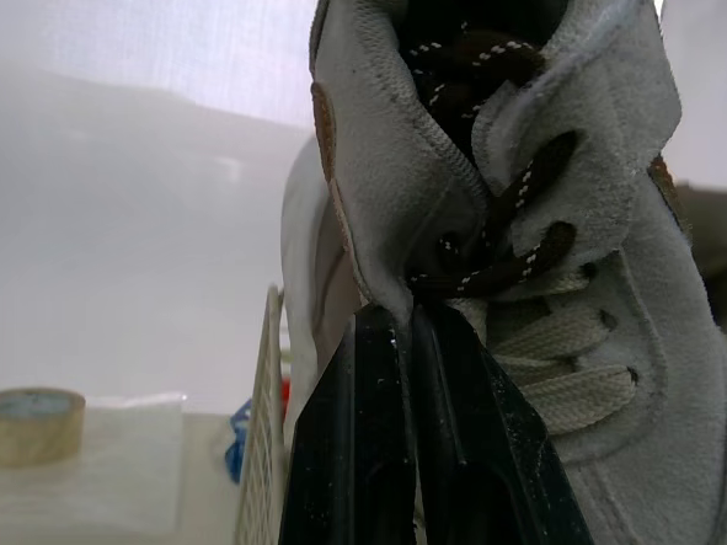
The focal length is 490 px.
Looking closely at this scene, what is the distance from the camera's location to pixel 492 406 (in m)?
0.07

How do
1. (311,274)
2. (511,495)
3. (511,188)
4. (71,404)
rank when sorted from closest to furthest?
(511,495) → (511,188) → (311,274) → (71,404)

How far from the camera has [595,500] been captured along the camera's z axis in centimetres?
8.7

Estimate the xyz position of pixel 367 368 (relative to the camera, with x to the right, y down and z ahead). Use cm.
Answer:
(0.1, 1.4, 7.2)

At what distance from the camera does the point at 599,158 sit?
0.07m

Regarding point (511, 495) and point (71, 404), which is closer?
point (511, 495)

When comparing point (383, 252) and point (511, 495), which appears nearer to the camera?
point (511, 495)

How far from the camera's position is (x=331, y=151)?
9.2 centimetres

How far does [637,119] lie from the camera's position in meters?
0.07

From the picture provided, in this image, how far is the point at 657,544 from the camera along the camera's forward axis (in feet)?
0.28

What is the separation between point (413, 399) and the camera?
7.7cm

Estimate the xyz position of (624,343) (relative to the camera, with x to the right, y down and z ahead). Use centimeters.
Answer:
(4.9, 1.3, 9.1)

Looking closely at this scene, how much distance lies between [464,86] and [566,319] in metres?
0.04

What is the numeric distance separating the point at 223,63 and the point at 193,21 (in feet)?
0.19

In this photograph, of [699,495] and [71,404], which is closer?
[699,495]

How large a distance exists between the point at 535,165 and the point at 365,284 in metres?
0.04

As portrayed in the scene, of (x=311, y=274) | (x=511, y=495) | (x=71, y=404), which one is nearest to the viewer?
(x=511, y=495)

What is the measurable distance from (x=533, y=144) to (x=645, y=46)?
21 millimetres

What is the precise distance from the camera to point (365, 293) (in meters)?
0.09

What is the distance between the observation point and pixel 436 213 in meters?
0.08

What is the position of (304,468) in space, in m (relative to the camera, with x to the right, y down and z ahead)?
(-0.007, 0.024, 0.060)
